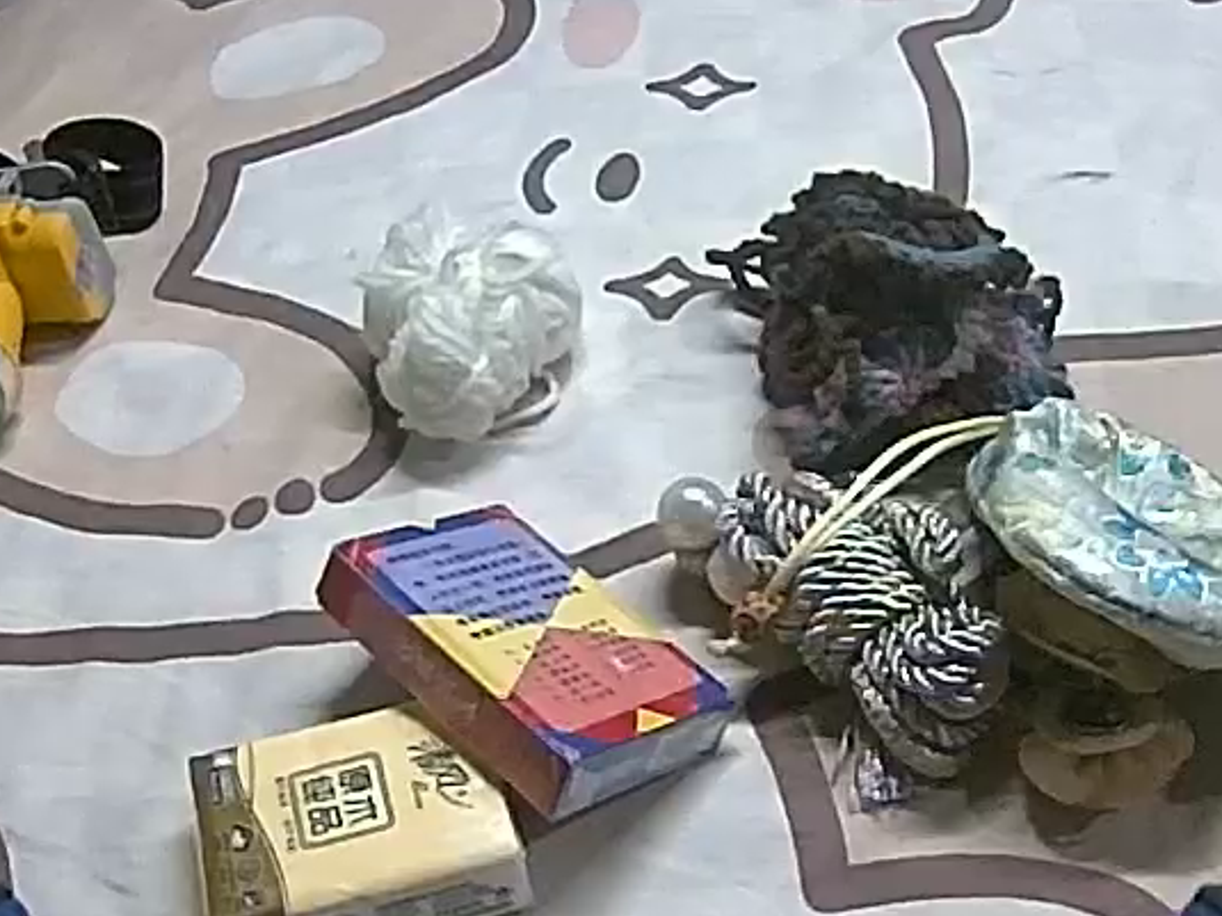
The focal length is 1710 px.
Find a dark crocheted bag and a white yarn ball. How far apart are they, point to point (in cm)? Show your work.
Dark crocheted bag: at (894, 291), depth ≈ 45.1 cm
White yarn ball: at (476, 314), depth ≈ 46.8 cm
Offset in the image plane ≈ 11.3 cm
Depth offset = 46.8 − 45.1 = 1.7 cm
Distance = √(offset in the image plane² + depth offset²) = √(11.3² + 1.7²) = 11.4 cm
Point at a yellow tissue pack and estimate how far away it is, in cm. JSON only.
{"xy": [357, 839], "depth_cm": 38.5}
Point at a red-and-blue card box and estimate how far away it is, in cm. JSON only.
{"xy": [528, 633], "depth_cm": 40.7}
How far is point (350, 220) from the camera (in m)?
0.556
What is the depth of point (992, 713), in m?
0.410
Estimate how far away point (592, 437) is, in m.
0.486
